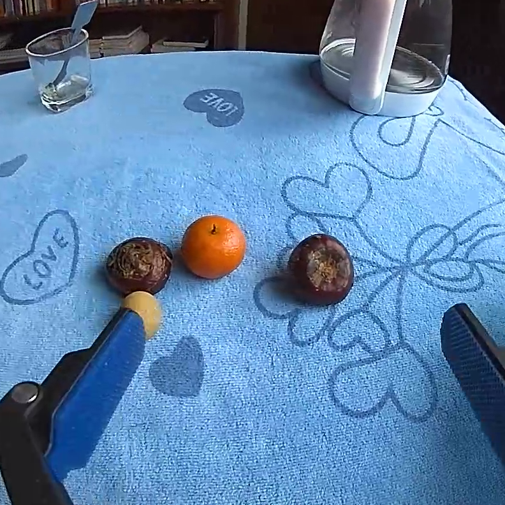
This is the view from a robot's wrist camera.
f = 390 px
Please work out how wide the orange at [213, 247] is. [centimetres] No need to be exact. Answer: 4 centimetres, roughly.
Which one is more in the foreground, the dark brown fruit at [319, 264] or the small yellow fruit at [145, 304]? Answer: The closer one is the small yellow fruit.
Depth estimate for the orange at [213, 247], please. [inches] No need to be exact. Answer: Approximately 9 inches.
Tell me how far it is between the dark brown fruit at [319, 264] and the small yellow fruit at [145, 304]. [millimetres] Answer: Best guess: 103 millimetres.
